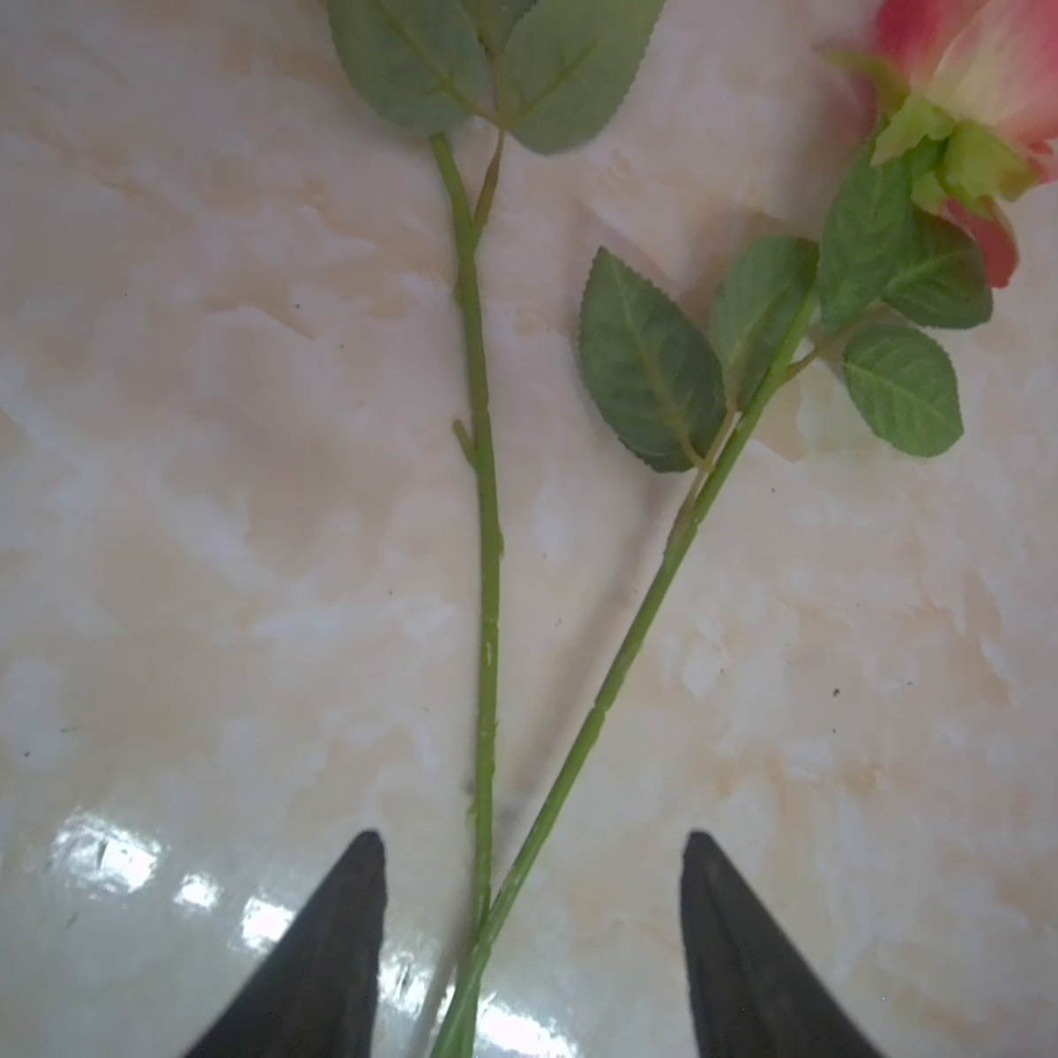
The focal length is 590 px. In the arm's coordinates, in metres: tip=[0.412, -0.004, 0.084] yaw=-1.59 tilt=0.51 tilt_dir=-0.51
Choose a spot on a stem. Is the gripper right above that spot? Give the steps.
Stem: at (706, 494)
Where the gripper would land: (452, 716)
Error right in the image ≈ 0.070 m
Error up in the image ≈ 0.058 m
Image right, in the arm's axes = (cos(yaw), sin(yaw)) = (cos(-1.59), sin(-1.59)) = (-0.019, -1.000)
Image up, in the arm's axes = (-sin(yaw), cos(yaw)) = (1.000, -0.019)
Move = error right × image right + error up × image up = 0.070 × (-0.019, -1.000) + 0.058 × (1.000, -0.019) = (0.057, -0.071) m
New position = tip + move = (0.412, -0.004) + (0.057, -0.071) = (0.469, -0.075) m
Distance to move = √(0.057² + (-0.071)²) = 0.091 m
Lined up (within 0.02 m)? 0.091 ≥ 0.02, so no
